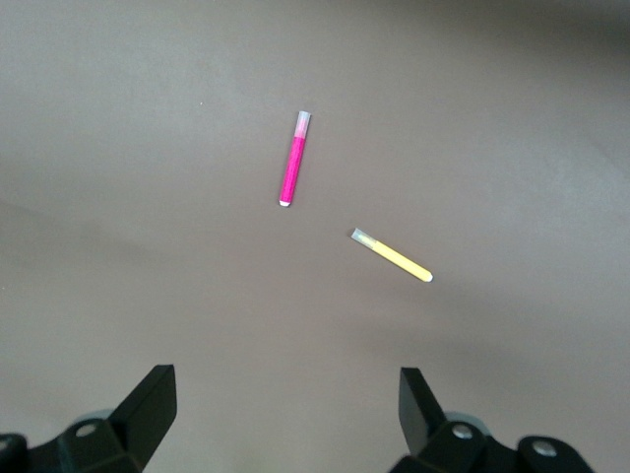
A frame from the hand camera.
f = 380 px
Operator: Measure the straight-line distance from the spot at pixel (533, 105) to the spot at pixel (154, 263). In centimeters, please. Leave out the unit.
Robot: 58.9
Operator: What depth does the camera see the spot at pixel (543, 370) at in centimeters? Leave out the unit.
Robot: 57.8
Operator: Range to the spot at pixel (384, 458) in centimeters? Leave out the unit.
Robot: 61.4
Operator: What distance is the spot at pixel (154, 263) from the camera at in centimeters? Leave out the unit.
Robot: 57.6
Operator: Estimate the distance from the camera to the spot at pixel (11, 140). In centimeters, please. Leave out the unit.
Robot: 55.5
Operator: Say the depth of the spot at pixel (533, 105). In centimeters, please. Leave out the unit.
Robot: 51.8
